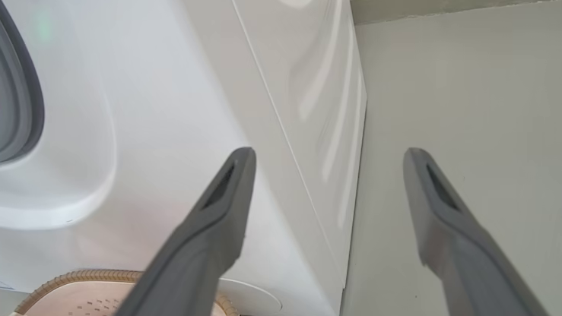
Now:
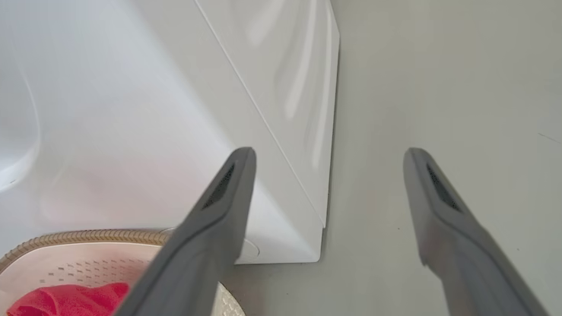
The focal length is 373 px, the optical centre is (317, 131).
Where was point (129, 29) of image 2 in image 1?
[218, 114]
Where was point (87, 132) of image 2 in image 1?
[154, 187]
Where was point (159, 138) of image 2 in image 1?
hidden
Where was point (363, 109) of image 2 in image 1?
[386, 171]
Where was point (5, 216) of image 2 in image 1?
[50, 248]
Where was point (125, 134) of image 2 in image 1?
[187, 192]
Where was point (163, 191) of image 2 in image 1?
hidden
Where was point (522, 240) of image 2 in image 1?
out of view
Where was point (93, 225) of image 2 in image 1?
[131, 265]
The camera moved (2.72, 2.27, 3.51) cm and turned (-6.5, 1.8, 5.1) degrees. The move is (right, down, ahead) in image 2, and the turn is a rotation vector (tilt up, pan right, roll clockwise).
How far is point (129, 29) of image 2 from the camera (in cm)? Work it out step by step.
Same point in image 1: (218, 114)
Lens distortion: small
Corrected for the turn = (218, 114) rotated by (6.5, -1.8, -5.1) degrees = (201, 81)
Disparity in x = 201 - 129 = 72 px
Pixels from centre = 201 - 317 = -116 px
Depth = (focal length * move right - pixels from centre * move ahead) / disparity = (373 * 2.72 - (-116) * 3.51) / 72 = (1014.56 - (-407.16)) / 72 = 1421.72 / 72 = 19.7 cm
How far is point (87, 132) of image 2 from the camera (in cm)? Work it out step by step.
Same point in image 1: (154, 187)
Lens distortion: small
Corrected for the turn = (154, 187) rotated by (6.5, -1.8, -5.1) degrees = (146, 160)
Disparity in x = 146 - 87 = 59 px
Pixels from centre = 146 - 317 = -171 px
Depth = (focal length * move right - pixels from centre * move ahead) / disparity = (373 * 2.72 - (-171) * 3.51) / 59 = (1014.56 - (-600.21)) / 59 = 1614.77 / 59 = 27.4 cm
